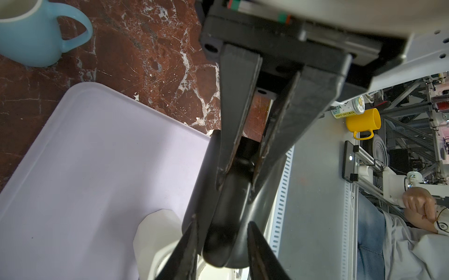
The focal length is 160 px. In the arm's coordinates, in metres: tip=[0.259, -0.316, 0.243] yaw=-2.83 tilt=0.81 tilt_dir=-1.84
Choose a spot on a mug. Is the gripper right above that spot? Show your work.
Mug: pixel (230, 218)
Where the gripper would land: (223, 228)
Error right in the image ≈ 0.001 m
Error up in the image ≈ 0.007 m
Image right, in the arm's axes = (cos(yaw), sin(yaw)) = (cos(-2.83), sin(-2.83)) = (-0.952, -0.307)
Image up, in the arm's axes = (-sin(yaw), cos(yaw)) = (0.307, -0.952)
Move = error right × image right + error up × image up = 0.001 × (-0.952, -0.307) + 0.007 × (0.307, -0.952) = (0.001, -0.007) m
Target = tip + move = (0.259, -0.316) + (0.001, -0.007) = (0.260, -0.323) m
Distance to move = √(0.001² + (-0.007)²) = 0.007 m
Lined up (within 0.02 m)? 0.007 < 0.02, so yes
